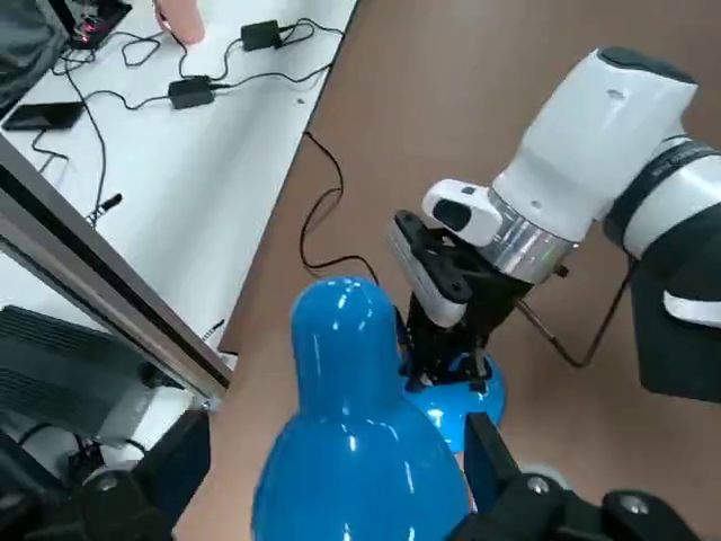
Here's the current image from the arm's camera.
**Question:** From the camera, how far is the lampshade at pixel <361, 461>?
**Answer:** ~17.6cm

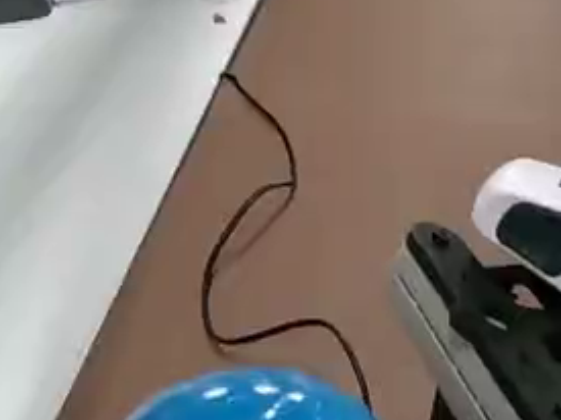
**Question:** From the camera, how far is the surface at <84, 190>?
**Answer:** ~69.0cm

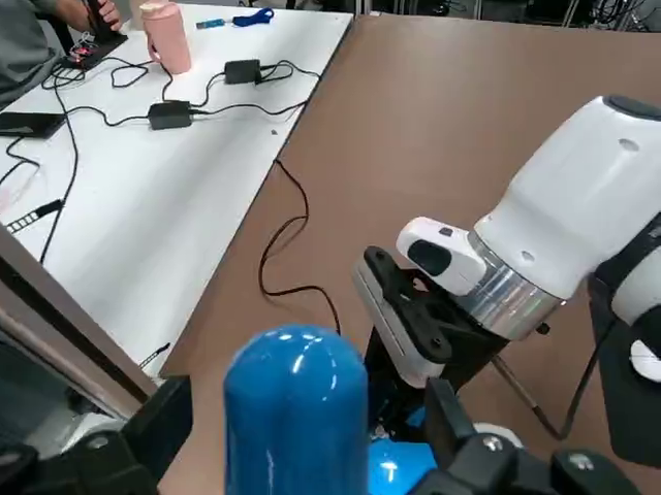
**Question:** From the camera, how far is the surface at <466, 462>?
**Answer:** ~8.9cm

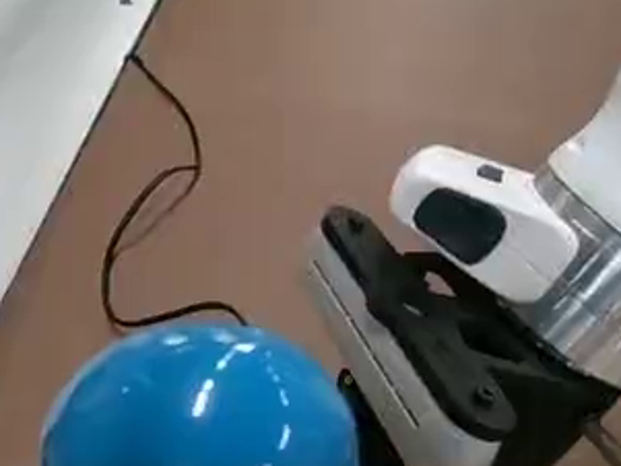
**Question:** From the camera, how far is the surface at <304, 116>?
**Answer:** ~68.5cm

